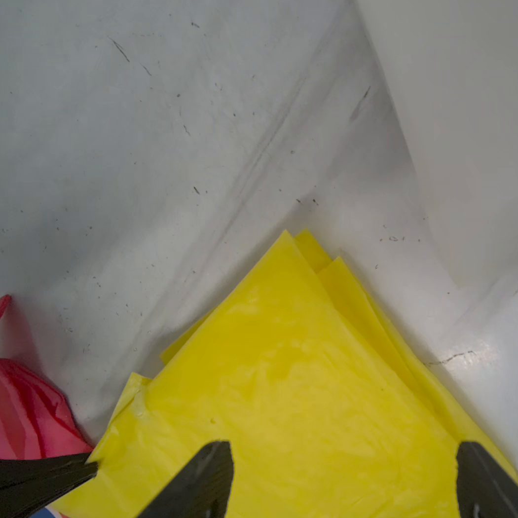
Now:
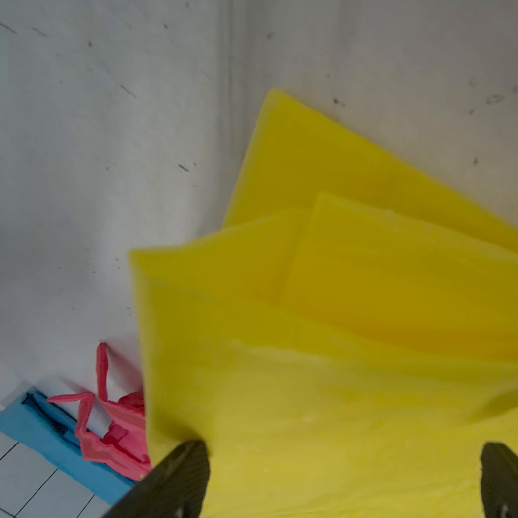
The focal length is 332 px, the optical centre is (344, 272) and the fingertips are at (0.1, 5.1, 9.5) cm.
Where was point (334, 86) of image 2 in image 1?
[316, 192]
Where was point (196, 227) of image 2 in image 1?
[181, 231]
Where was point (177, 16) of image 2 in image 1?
[244, 114]
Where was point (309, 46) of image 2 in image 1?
[311, 167]
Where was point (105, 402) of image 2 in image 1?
out of view
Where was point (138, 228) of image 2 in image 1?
[130, 211]
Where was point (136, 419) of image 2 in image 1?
out of view
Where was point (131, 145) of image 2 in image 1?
[166, 159]
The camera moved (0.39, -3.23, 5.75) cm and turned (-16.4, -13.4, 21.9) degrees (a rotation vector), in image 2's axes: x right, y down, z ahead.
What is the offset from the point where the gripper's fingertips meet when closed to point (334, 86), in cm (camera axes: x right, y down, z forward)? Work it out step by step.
In image 1: (316, 192)
Lens distortion: small
Without the rotation = (316, 192) rotated by (16.4, 13.4, -21.9) degrees = (343, 87)
Shift in x = 343 - 334 = 9 px, too small to triangulate
Estimated depth: about 10.3 cm
Right of the camera: about -0.3 cm
Down from the camera: about -5.4 cm
Offset = (right, down, depth) - fingertips = (-0.3, -5.4, 10.3) - (0.1, 5.1, 9.5) = (-0.4, -10.5, 0.8) cm
If I closed now, would that point be between the fingertips? no
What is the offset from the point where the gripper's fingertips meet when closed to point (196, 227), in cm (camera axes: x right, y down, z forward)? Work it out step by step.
In image 1: (181, 231)
Lens distortion: small
Without the rotation = (181, 231) rotated by (16.4, 13.4, -21.9) degrees = (241, 188)
Shift in x = 241 - 196 = 45 px
Pixels from centre = 241 - 344 = -103 px
Depth = (focal length * move right - pixels from centre * move ahead) / shift = (332 * 0.39 - (-103) * 5.75) / 45 = (129.48 - (-592.25)) / 45 = 721.73 / 45 = 16.0 cm
Right of the camera: about -7.1 cm
Down from the camera: about -2.0 cm
Offset = (right, down, depth) - fingertips = (-7.1, -2.0, 16.0) - (0.1, 5.1, 9.5) = (-7.2, -7.1, 6.5) cm
If I closed now, would that point be between the fingertips? no
